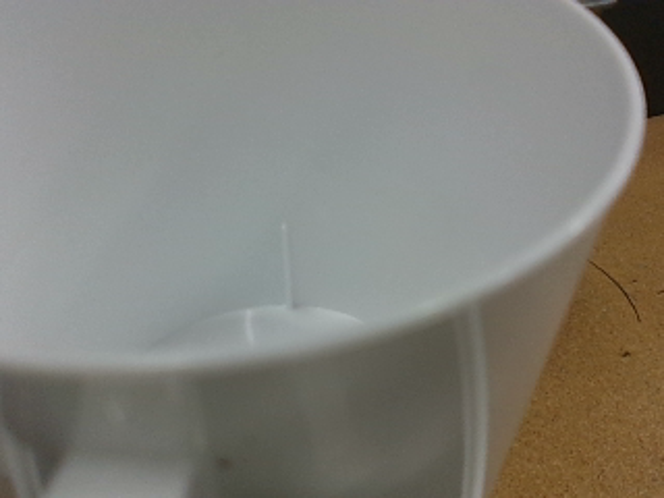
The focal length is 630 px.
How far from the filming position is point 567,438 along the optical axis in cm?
45.9

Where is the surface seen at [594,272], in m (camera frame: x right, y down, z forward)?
(0.251, 0.024, 0.636)

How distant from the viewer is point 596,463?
44.1cm

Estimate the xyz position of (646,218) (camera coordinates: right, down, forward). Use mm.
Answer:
(348, -34, 732)

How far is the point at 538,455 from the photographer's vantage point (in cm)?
44.5

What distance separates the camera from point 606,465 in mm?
439

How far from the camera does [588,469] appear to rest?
0.44m

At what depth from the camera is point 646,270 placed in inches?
25.24

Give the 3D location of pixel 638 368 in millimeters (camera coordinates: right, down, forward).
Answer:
(240, 98, 521)

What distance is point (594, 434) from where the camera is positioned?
18.21 inches

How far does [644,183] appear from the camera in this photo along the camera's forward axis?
810mm

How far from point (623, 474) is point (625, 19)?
0.70 m

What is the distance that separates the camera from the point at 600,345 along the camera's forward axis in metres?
0.55
